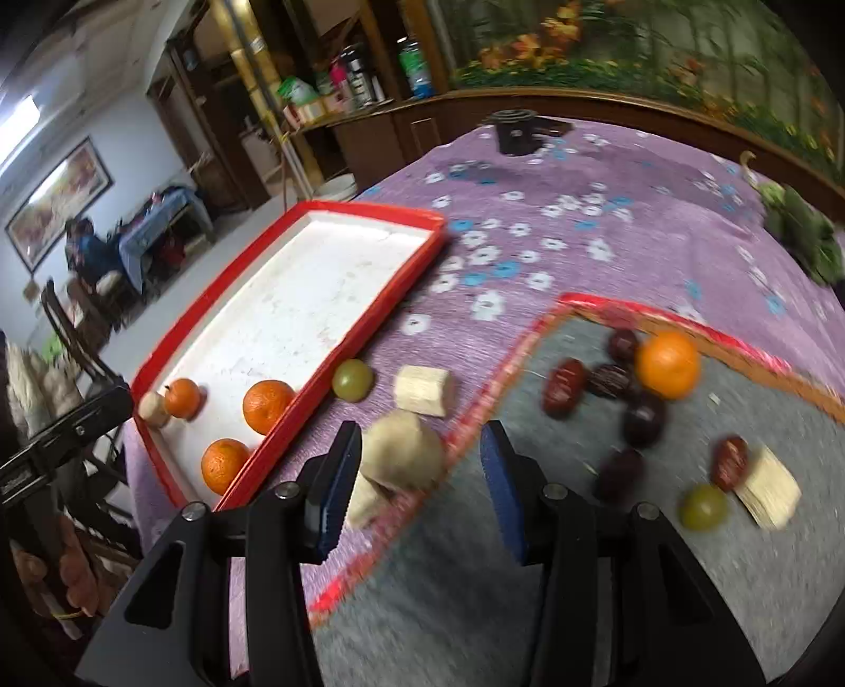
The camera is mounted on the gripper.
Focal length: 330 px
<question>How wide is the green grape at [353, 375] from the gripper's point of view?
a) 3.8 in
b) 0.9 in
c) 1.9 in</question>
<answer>b) 0.9 in</answer>
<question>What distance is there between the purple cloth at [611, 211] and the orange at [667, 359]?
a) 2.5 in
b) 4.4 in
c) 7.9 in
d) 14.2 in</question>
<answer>c) 7.9 in</answer>
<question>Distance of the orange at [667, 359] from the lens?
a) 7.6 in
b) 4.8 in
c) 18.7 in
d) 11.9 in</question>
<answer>b) 4.8 in</answer>
